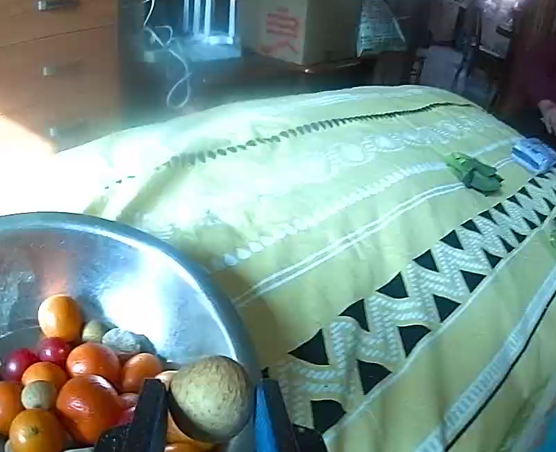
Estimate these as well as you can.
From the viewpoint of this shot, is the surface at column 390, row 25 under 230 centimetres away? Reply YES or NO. YES
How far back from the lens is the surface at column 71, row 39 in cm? ~92.6 centimetres
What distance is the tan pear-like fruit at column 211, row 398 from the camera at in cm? ~10.6 centimetres
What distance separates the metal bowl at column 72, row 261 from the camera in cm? ~31.6 centimetres
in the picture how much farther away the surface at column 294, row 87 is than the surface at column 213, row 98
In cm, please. ~23.0 centimetres
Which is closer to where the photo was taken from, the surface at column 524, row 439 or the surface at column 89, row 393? the surface at column 89, row 393
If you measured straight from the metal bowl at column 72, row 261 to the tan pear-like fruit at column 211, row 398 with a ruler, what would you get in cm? ~25.8 centimetres
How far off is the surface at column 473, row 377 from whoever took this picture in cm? ~36.6 centimetres
